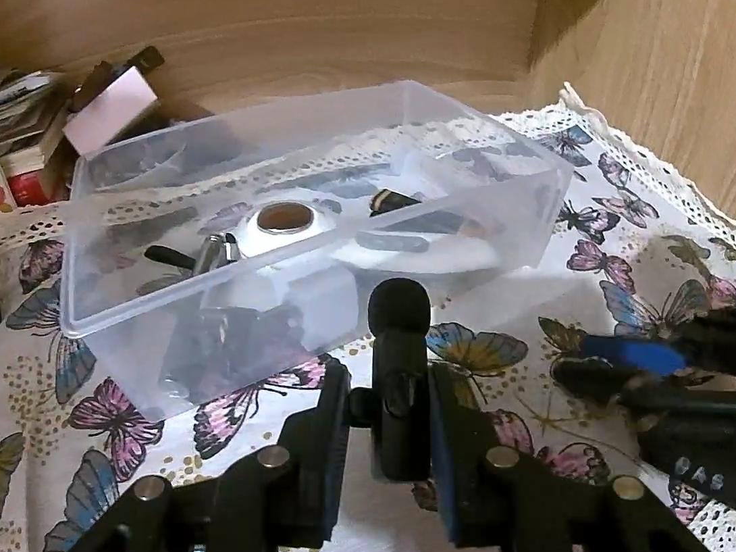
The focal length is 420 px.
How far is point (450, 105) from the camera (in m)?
0.28
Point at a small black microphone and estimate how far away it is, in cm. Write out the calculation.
Location: (400, 337)
Opposite edges: (372, 380), (428, 380)
Span in pixels = 428 - 372 = 56 px
Physical span ~ 1.5 cm
Depth = focal length * physical span / span in pixels = 420 * 1.5 / 56 = 11.2 cm
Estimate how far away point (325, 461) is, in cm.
7.8
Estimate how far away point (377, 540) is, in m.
0.14
